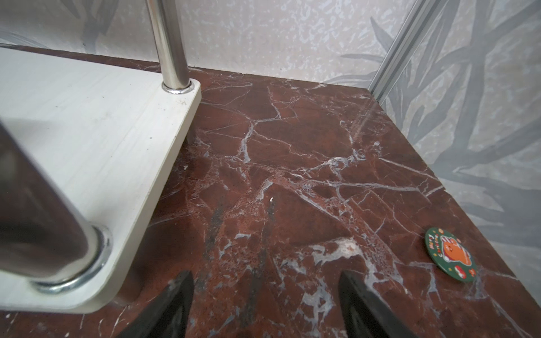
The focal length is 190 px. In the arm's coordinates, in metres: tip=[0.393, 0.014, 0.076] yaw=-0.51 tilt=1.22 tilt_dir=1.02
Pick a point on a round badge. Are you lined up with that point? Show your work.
Round badge: at (449, 255)
Spot straight below the gripper: (249, 307)
Error right in the image ≈ 0.195 m
Error up in the image ≈ 0.043 m
Image right, in the arm's axes = (cos(yaw), sin(yaw)) = (cos(-0.51), sin(-0.51)) = (0.873, -0.488)
Image up, in the arm's axes = (-sin(yaw), cos(yaw)) = (0.488, 0.873)
Move = error right · image right + error up · image up = 0.195 · (0.873, -0.488) + 0.043 · (0.488, 0.873) = (0.191, -0.058) m
New position = tip + move = (0.393, 0.014) + (0.191, -0.058) = (0.584, -0.044) m
Distance to move = √(0.191² + (-0.058)²) = 0.200 m
Lined up (within 0.02 m)? 0.200 ≥ 0.02, so no
